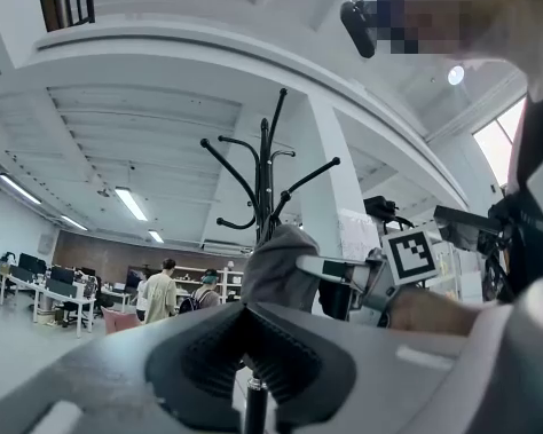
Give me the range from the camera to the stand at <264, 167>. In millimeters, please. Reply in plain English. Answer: Measured from the camera, the stand at <264, 167> is 484 millimeters away.
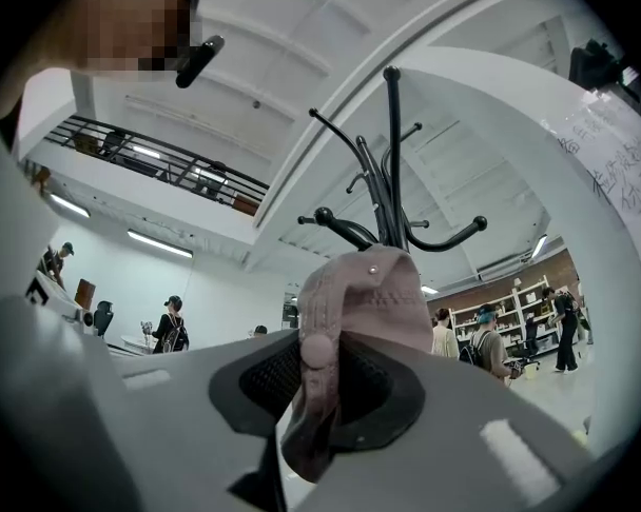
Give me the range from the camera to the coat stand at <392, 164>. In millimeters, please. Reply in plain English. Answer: Measured from the camera, the coat stand at <392, 164> is 192 millimeters away.
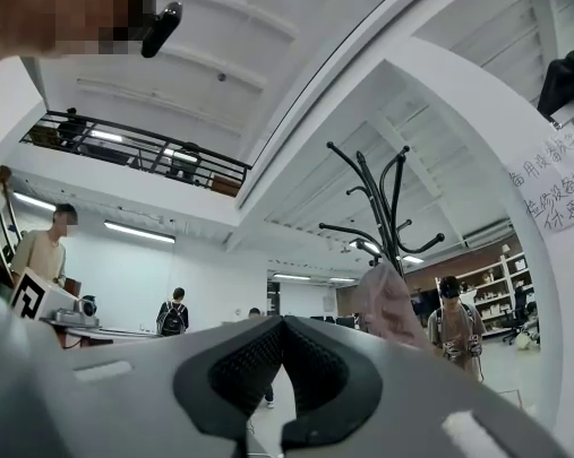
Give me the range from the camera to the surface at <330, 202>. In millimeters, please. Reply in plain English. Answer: Measured from the camera, the surface at <330, 202> is 2323 millimeters away.
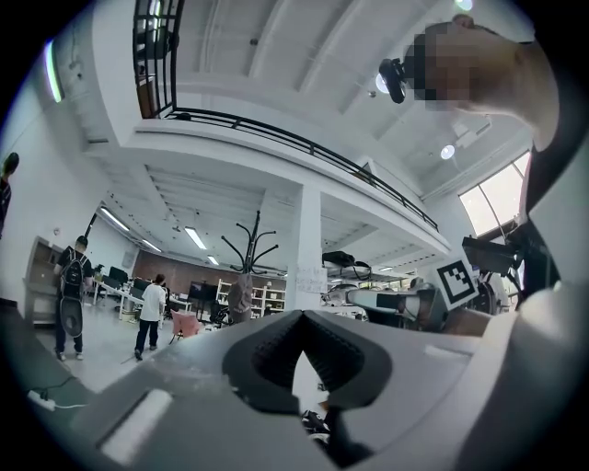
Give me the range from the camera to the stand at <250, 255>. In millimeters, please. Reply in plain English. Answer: Measured from the camera, the stand at <250, 255> is 850 millimeters away.
